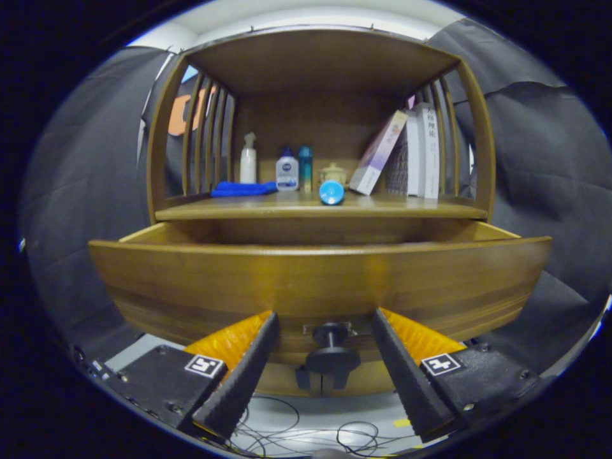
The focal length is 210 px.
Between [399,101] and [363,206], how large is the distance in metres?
0.554

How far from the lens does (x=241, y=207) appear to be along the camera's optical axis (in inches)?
10.73

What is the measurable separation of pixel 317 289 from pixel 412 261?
66 millimetres

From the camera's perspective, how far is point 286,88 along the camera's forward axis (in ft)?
1.550

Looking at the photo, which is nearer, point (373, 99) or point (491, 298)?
point (491, 298)

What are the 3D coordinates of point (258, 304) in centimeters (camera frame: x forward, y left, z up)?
(13.5, 3.5, -6.1)

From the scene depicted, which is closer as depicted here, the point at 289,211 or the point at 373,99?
the point at 289,211

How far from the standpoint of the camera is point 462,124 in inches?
25.63

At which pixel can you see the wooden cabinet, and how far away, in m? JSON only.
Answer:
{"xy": [320, 127], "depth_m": 0.538}

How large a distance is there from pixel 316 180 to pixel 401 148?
0.261 m

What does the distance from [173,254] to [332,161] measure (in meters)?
0.535

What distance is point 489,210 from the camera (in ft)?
0.752

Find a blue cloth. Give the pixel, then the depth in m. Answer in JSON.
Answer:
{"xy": [243, 189], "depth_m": 0.454}

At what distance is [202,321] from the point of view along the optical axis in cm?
14.7

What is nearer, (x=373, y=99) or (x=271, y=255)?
(x=271, y=255)

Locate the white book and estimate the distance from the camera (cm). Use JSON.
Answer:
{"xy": [432, 153], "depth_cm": 36.6}

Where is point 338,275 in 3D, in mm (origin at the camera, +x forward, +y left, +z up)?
(124, -20, -33)

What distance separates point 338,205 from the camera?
0.876ft

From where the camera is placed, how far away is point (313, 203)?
0.284m

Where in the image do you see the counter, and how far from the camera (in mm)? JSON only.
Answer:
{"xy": [269, 205], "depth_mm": 284}

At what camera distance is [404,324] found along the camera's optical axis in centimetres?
10.5
